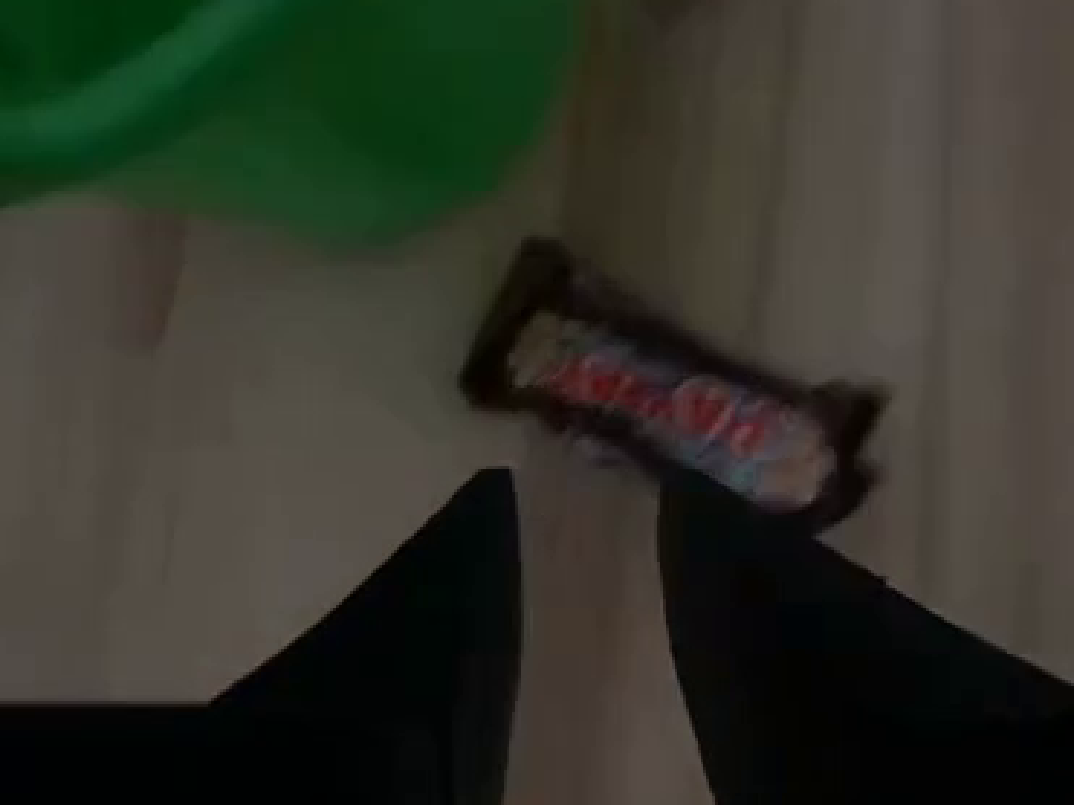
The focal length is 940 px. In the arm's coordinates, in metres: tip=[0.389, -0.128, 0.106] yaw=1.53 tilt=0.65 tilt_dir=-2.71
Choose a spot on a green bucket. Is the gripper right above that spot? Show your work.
Green bucket: at (218, 18)
Spot straight below the gripper: (710, 527)
Error right in the picture ≈ -0.040 m
Error up in the picture ≈ 0.057 m
Picture right, in the arm's axes = (cos(yaw), sin(yaw)) = (cos(1.53), sin(1.53)) = (0.041, 0.999)
Picture up, in the arm's axes = (-sin(yaw), cos(yaw)) = (-0.999, 0.041)
Move = error right · picture right + error up · picture up = -0.040 · (0.041, 0.999) + 0.057 · (-0.999, 0.041) = (-0.059, -0.038) m
Target = tip + move = (0.389, -0.128) + (-0.059, -0.038) = (0.330, -0.166) m
Distance to move = √((-0.059)² + (-0.038)²) = 0.070 m
Lined up (within 0.02 m)? 0.070 ≥ 0.02, so no
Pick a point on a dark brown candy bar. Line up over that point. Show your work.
Dark brown candy bar: at (586, 360)
Spot straight below the gripper: (710, 527)
Error right in the picture ≈ -0.028 m
Error up in the picture ≈ 0.040 m
Picture right, in the arm's axes = (cos(yaw), sin(yaw)) = (cos(1.53), sin(1.53)) = (0.041, 0.999)
Picture up, in the arm's axes = (-sin(yaw), cos(yaw)) = (-0.999, 0.041)
Move = error right · picture right + error up · picture up = -0.028 · (0.041, 0.999) + 0.040 · (-0.999, 0.041) = (-0.041, -0.026) m
Target = tip + move = (0.389, -0.128) + (-0.041, -0.026) = (0.348, -0.154) m
Distance to move = √((-0.041)² + (-0.026)²) = 0.049 m
Lined up before the move (within 0.02 m)? 0.049 ≥ 0.02, so no
